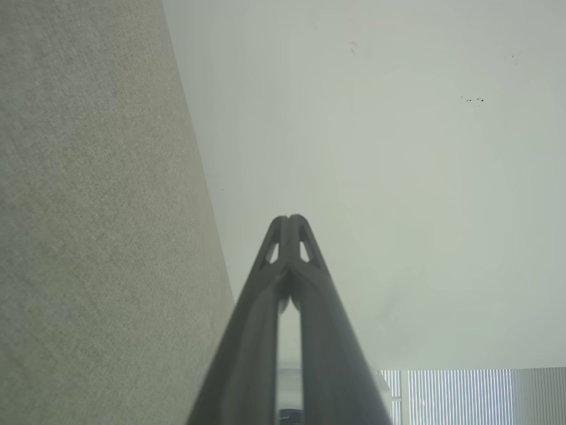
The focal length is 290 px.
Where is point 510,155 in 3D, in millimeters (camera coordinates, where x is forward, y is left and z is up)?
(499, -423, 106)

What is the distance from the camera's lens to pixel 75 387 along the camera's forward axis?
0.181 m

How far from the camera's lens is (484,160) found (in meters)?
0.508

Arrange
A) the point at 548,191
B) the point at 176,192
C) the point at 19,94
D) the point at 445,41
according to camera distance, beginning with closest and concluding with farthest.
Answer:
the point at 19,94
the point at 176,192
the point at 445,41
the point at 548,191

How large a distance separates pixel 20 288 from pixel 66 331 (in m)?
0.043

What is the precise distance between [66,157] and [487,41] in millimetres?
568

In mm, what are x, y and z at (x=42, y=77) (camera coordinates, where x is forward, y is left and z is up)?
(149, 126, 70)

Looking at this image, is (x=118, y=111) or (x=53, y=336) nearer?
(x=53, y=336)

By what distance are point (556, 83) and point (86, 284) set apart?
0.688 meters

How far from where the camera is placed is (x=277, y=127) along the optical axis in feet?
1.805

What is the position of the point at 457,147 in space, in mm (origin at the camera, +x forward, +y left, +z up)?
(502, -317, 118)

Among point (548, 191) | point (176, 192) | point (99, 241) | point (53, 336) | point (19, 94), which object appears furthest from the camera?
point (548, 191)

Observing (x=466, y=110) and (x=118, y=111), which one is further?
(x=466, y=110)

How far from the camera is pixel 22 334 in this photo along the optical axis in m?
0.147

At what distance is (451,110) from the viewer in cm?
47.3

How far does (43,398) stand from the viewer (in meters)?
0.160

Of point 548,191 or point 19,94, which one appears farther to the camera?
point 548,191

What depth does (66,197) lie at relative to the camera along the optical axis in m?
0.169

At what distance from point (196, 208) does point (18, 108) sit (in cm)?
22.1

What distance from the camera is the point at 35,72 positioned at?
0.145 m

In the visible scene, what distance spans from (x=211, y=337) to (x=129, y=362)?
18.6 centimetres

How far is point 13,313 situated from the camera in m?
0.142
